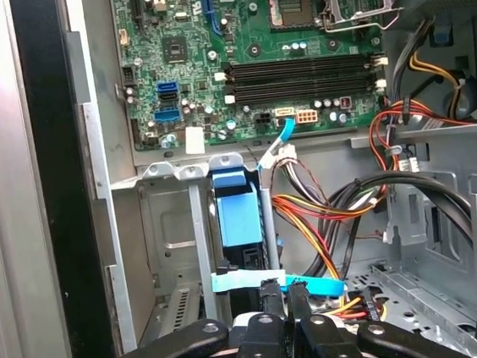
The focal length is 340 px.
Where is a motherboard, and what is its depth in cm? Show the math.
Location: (230, 54)
Edges: (121, 59), (384, 59)
Span in pixels = 384 - 121 = 263 px
Real span ≈ 24.2 cm
Depth = focal length · real span / span in pixels = 340 · 24.2 / 263 = 31.3 cm
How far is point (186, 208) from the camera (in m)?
0.33
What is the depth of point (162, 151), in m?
0.32
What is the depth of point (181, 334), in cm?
10.1
